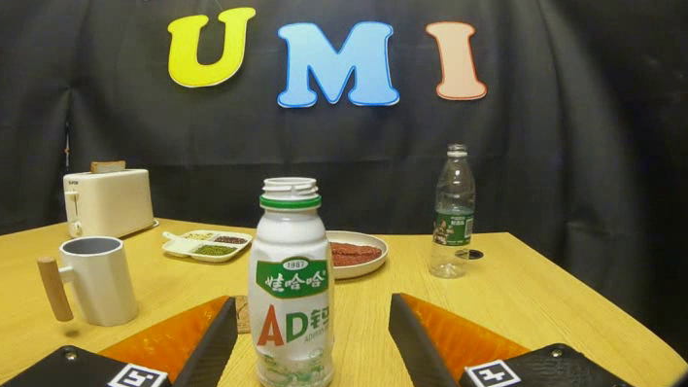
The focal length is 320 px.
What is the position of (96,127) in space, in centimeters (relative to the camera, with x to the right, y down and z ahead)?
(-98.1, -28.8, 96.7)

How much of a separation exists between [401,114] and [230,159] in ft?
1.75

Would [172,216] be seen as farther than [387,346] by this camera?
Yes

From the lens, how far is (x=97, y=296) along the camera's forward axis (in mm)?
243

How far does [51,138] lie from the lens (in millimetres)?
921

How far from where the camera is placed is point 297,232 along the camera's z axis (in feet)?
0.60

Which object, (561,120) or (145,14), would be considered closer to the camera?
(561,120)

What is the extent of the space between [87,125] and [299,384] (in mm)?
1358

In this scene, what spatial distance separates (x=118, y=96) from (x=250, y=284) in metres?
1.20

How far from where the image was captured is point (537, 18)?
73.1 centimetres

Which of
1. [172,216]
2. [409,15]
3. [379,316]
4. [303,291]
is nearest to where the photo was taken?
[303,291]

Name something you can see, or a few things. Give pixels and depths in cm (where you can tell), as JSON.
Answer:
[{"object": "plate", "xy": [358, 255], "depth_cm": 51.6}, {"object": "cup", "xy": [101, 281], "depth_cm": 24.5}, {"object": "small tray", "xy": [207, 244], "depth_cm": 56.1}, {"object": "clear water bottle", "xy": [454, 212]}, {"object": "toaster", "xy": [108, 200], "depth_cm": 57.6}]

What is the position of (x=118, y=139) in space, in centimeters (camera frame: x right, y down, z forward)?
(-84.4, -22.3, 96.4)

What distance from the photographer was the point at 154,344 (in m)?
0.09

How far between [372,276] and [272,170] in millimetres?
547

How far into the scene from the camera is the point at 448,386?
74 mm

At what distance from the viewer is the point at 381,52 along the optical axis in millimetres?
861

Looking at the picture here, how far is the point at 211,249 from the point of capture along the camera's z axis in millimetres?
533
